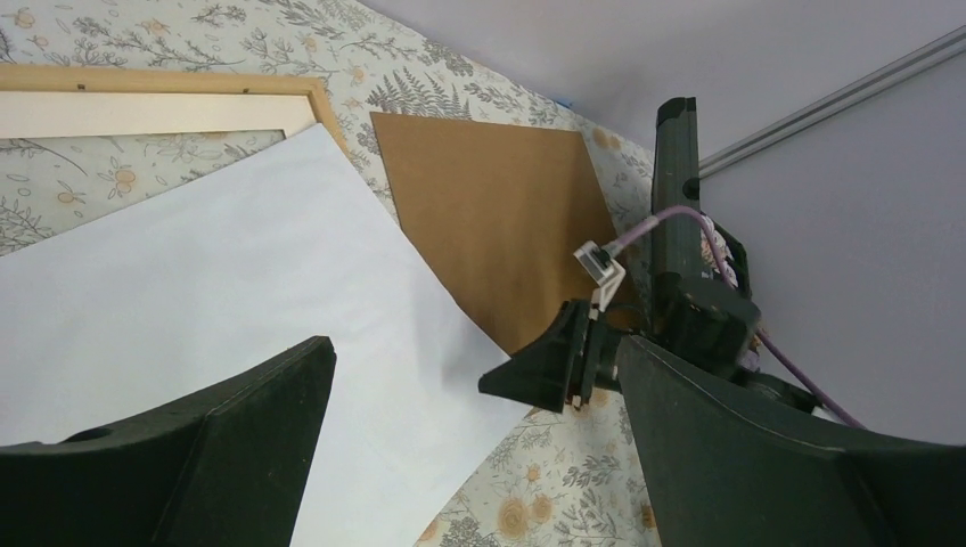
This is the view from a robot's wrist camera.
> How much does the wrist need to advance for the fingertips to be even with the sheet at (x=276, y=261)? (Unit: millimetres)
214 millimetres
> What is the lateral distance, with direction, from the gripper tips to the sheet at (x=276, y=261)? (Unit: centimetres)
18.7 centimetres left
